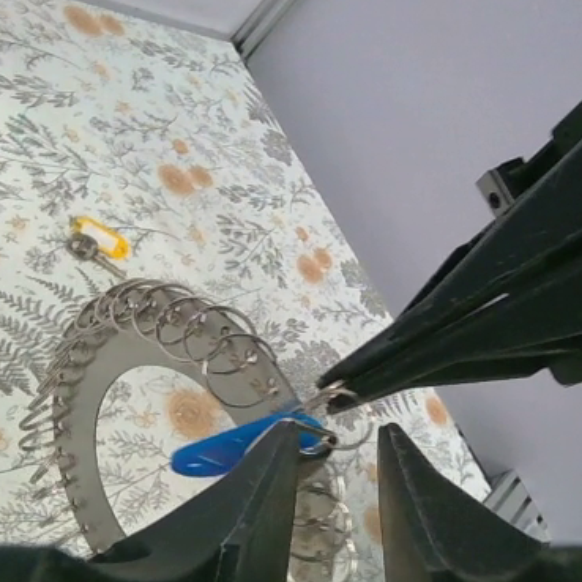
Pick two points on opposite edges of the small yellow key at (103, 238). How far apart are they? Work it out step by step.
True span ≈ 5.3 cm
Opposite edges: (74, 217), (127, 256)
Span in the image = √((127 − 74)² + (256 − 217)²) = 66 px
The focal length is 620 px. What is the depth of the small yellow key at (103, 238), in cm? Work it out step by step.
Distance from the camera = focal length × true span / span in the image = 620 × 5.3 / 66 = 49.8 cm
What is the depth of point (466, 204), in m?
0.804
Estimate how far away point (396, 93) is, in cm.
81.7
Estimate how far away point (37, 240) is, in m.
0.477
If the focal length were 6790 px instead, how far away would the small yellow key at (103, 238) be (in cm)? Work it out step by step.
Distance from the camera = focal length × true span / span in the image = 6790 × 5.3 / 66 = 545.3 cm
